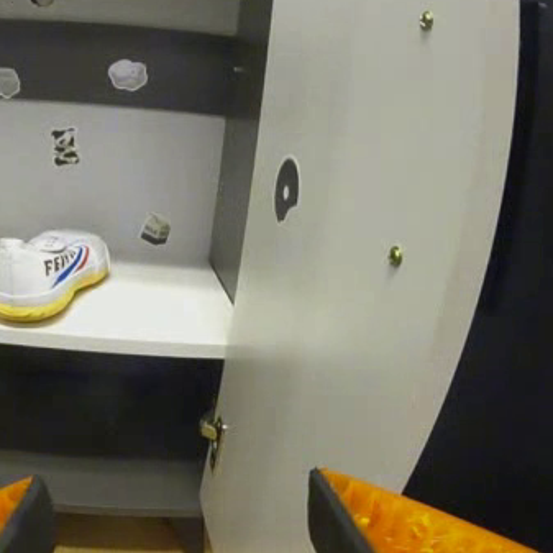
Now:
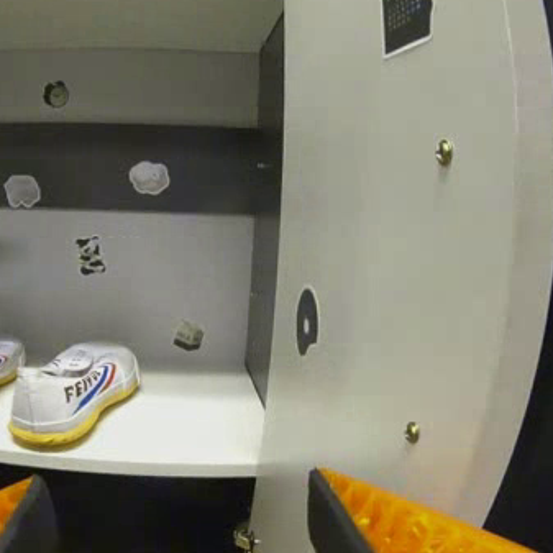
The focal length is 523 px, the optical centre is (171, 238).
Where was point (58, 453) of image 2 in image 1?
[33, 329]
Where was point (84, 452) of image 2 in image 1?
[59, 328]
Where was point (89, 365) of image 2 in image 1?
[64, 246]
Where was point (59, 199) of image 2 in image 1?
[38, 92]
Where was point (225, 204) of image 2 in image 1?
[200, 103]
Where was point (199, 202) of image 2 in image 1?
[174, 100]
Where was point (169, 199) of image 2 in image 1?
[146, 96]
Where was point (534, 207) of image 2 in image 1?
[497, 58]
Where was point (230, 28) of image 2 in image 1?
out of view
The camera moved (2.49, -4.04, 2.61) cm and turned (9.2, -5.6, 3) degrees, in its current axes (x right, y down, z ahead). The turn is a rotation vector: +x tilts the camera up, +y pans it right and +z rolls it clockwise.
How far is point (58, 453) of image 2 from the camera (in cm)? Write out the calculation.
Same point in image 1: (33, 329)
Lens distortion: too large to triangulate
Depth by eye ≈ 38.4 cm
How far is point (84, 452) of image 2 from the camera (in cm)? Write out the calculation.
Same point in image 1: (59, 328)
Lens distortion: too large to triangulate
Depth by eye ≈ 39.0 cm
